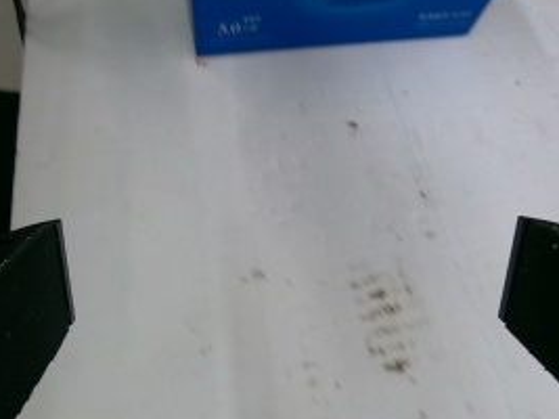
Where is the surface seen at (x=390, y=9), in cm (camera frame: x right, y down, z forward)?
(8.7, -15.9, 37.0)

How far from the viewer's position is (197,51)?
1.193 feet

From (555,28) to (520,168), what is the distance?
167mm

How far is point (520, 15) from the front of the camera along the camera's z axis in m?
0.440

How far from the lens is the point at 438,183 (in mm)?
349

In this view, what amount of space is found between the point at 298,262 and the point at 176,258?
0.081 metres

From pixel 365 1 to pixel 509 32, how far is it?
15.9 cm

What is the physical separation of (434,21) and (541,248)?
35.8 cm

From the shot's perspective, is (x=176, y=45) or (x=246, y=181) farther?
(x=176, y=45)

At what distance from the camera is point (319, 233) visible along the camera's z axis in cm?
32.0

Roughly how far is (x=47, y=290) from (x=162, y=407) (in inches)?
8.05

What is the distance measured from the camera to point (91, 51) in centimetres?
36.3

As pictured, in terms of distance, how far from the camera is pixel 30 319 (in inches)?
3.05

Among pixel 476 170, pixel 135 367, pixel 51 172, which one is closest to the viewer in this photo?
pixel 135 367

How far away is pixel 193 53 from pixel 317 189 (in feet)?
0.517

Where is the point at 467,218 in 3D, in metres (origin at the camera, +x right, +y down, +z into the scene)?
(0.134, 0.007, 0.340)

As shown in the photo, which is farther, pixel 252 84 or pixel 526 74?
pixel 526 74

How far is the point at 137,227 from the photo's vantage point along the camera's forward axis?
1.000ft

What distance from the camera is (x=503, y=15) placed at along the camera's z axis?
17.22 inches

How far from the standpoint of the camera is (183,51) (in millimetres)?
374

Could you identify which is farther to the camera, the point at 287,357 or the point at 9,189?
the point at 9,189

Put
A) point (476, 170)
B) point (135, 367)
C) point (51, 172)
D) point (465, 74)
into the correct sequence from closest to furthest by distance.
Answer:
point (135, 367) < point (51, 172) < point (476, 170) < point (465, 74)

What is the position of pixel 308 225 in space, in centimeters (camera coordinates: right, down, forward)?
(1.9, 1.1, 32.1)
